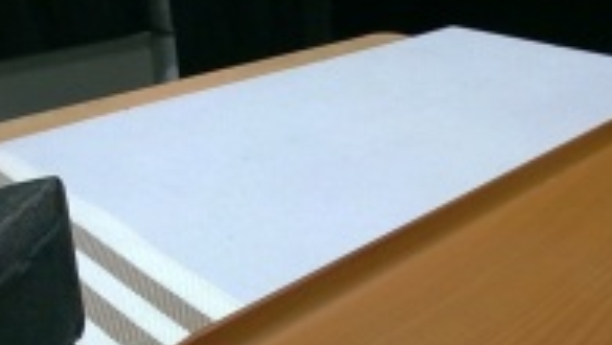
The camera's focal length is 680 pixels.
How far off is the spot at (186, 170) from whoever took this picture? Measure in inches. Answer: 16.0 in
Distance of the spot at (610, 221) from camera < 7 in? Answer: no
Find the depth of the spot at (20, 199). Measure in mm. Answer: 82 mm
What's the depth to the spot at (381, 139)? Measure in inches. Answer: 17.7 in
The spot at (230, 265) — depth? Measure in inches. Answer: 12.2 in
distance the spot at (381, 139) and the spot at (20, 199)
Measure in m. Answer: 0.378 m
